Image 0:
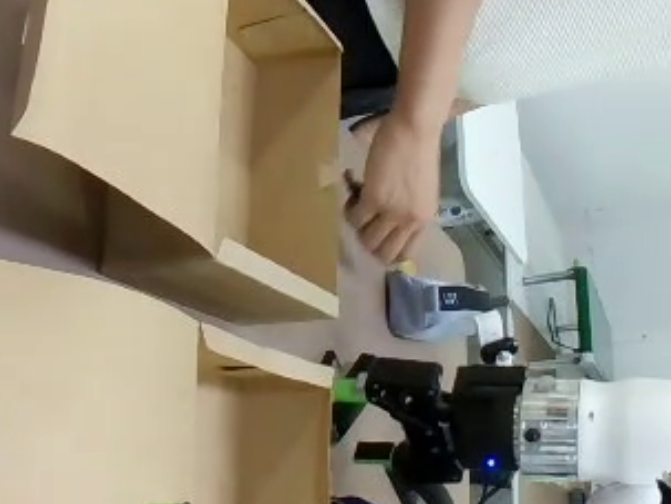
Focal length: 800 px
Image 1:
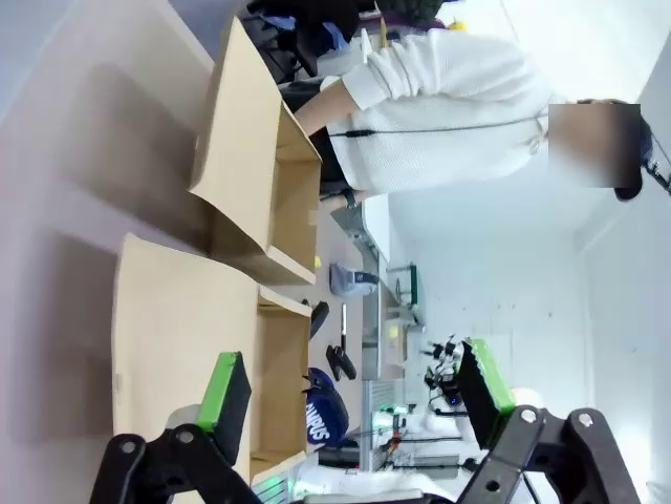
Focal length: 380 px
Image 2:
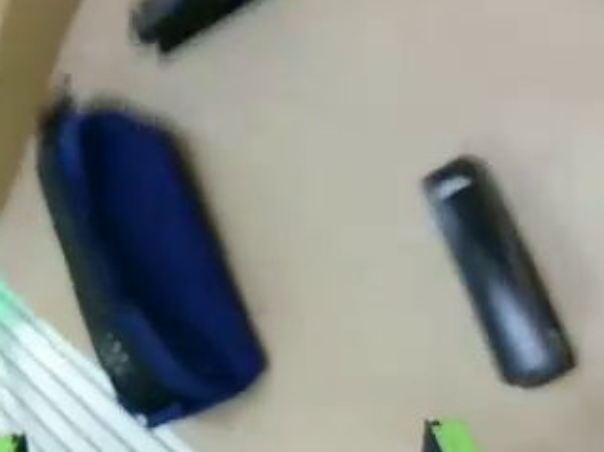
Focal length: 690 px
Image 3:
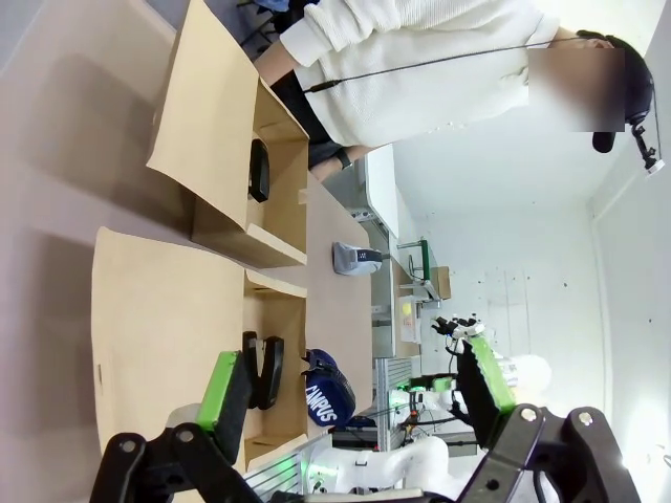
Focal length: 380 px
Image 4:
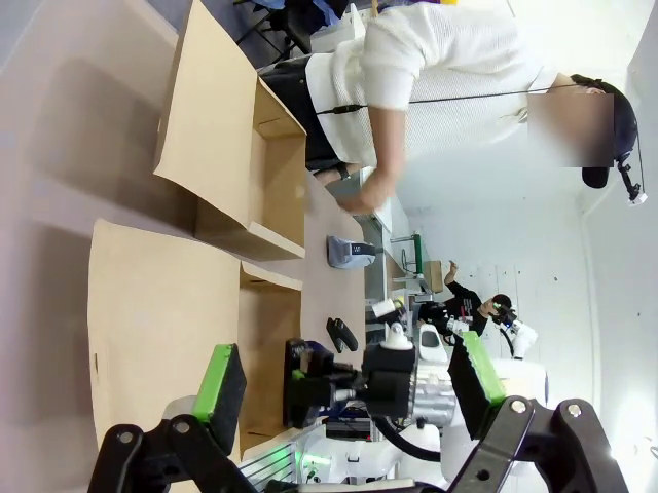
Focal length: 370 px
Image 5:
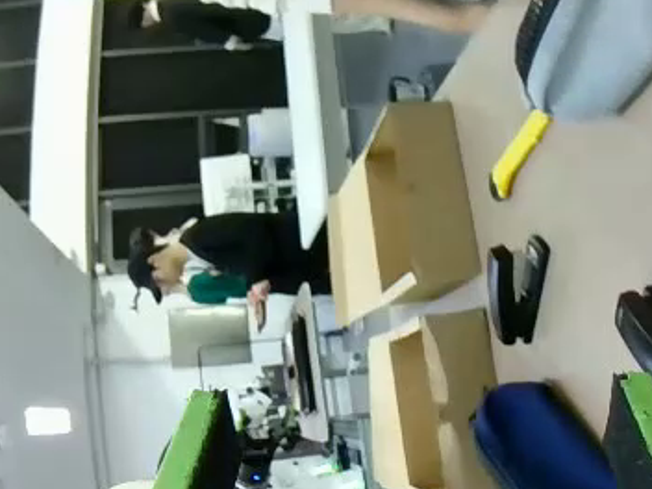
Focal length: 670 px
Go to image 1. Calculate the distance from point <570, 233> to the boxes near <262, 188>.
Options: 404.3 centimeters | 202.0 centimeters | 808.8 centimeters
404.3 centimeters
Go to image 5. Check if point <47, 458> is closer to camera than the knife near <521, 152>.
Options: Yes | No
No
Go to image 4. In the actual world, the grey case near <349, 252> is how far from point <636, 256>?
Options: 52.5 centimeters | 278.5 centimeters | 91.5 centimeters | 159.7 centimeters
278.5 centimeters
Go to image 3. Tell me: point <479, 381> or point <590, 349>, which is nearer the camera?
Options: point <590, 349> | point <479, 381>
point <479, 381>
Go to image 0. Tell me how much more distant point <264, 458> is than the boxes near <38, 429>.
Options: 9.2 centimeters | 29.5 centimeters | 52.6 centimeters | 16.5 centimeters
29.5 centimeters
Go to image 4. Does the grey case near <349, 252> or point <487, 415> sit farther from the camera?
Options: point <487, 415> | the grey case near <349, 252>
the grey case near <349, 252>
